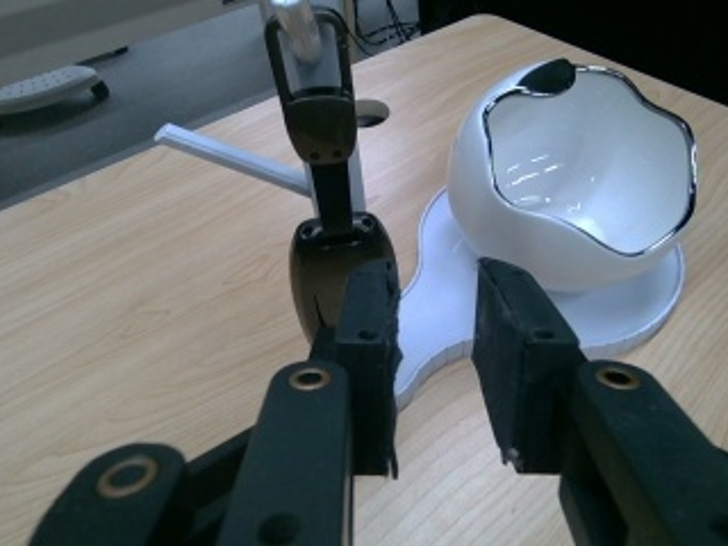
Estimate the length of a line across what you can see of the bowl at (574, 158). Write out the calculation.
True size ≈ 12.1 cm
Opposite edges: (465, 121), (682, 232)
Size in the image = sqrt((682 - 465)^2 + (232 - 121)^2) = 244 px
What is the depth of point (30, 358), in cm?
29.5
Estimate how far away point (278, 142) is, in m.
0.434
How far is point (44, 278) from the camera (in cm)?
33.9
